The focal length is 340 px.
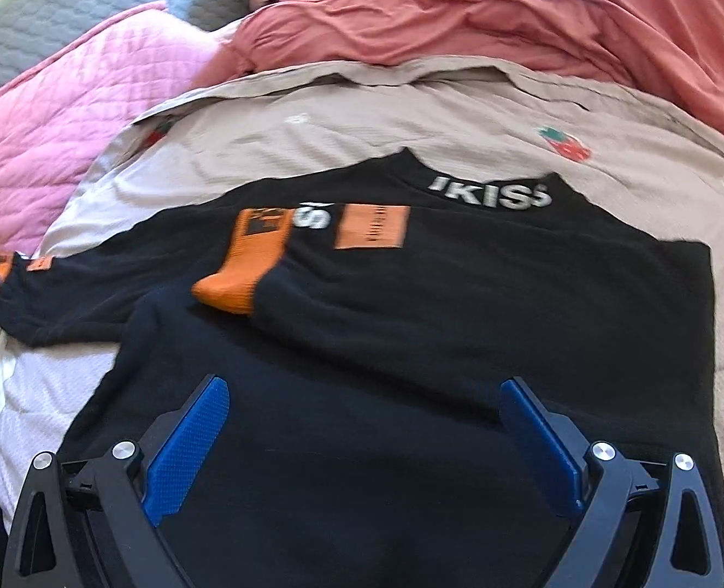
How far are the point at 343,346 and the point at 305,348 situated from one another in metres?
0.02

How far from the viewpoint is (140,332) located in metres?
0.19

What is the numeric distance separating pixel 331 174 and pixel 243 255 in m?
0.10

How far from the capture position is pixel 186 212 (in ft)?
0.88

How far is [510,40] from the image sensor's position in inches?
14.36

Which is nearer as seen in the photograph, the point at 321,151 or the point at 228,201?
the point at 228,201

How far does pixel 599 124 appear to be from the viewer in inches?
11.46

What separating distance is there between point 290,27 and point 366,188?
0.45 meters

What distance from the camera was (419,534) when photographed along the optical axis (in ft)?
0.36

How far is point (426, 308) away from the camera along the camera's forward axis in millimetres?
177

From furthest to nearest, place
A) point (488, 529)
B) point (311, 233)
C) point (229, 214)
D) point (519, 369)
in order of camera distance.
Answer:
point (229, 214) → point (311, 233) → point (519, 369) → point (488, 529)

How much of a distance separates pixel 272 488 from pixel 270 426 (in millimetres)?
31

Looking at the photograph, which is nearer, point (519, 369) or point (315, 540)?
point (315, 540)

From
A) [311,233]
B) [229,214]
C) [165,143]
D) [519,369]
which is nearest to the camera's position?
[519,369]

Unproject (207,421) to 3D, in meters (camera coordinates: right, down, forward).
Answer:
(-0.051, 0.042, 0.096)

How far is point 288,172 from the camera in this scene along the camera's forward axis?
0.991 ft

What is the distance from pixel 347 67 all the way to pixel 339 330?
412 mm

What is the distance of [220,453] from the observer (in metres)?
0.14

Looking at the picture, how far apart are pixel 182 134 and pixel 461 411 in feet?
1.62

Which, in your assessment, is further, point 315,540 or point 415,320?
point 415,320

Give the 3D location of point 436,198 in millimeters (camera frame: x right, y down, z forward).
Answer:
(55, -70, 236)

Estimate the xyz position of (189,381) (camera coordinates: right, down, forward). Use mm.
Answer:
(-97, 49, 166)

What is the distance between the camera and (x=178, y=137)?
0.40m
